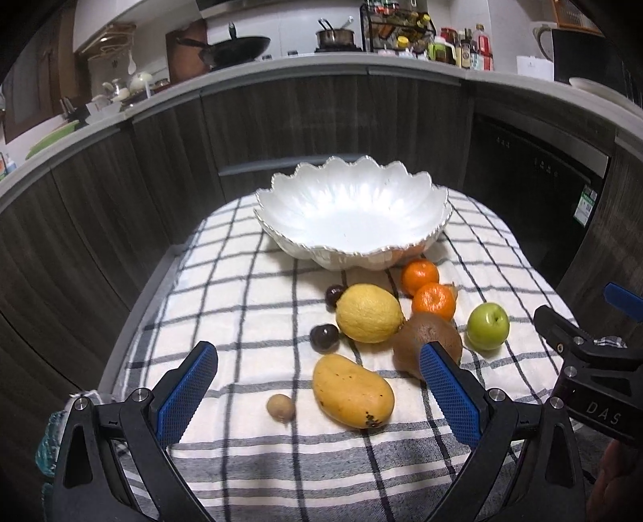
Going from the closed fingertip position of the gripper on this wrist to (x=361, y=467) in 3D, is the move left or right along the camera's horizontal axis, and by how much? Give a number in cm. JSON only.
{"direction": "right", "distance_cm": 3.4}

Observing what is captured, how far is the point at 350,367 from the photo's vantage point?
18.7cm

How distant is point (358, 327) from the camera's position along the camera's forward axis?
210mm

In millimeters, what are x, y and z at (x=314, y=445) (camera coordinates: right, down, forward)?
(-4, 139, 163)

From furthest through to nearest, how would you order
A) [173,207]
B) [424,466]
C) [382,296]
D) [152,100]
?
1. [173,207]
2. [152,100]
3. [382,296]
4. [424,466]

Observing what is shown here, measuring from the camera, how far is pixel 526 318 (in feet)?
0.736

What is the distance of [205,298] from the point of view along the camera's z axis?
0.294 m

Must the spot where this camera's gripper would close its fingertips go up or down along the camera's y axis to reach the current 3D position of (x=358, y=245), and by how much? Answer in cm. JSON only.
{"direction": "up", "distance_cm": 7.2}

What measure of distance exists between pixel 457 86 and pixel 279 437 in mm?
1064

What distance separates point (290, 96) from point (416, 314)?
81.6cm

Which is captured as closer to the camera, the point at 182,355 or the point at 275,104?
the point at 182,355

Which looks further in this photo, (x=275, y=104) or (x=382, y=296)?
(x=275, y=104)

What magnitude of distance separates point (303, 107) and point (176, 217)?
749 millimetres

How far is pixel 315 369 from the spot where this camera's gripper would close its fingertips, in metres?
0.079

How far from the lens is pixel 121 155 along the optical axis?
67.3cm

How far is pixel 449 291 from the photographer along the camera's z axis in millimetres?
229

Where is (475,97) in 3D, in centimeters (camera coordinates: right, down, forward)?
(56.3, -62.9, 58.0)

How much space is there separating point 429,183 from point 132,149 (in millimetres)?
1115

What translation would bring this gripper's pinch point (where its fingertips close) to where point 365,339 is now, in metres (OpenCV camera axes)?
(0.042, 0.025, 0.083)

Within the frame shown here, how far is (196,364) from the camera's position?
8.6cm

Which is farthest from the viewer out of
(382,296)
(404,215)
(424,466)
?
(404,215)

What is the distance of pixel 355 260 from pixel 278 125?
73.5 centimetres

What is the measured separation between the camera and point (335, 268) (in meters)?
0.275

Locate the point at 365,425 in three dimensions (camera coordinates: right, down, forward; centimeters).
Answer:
(3.4, 11.2, 15.3)

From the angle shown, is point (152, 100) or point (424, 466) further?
point (152, 100)

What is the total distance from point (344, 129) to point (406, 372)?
82.0 centimetres

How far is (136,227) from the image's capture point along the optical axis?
0.837m
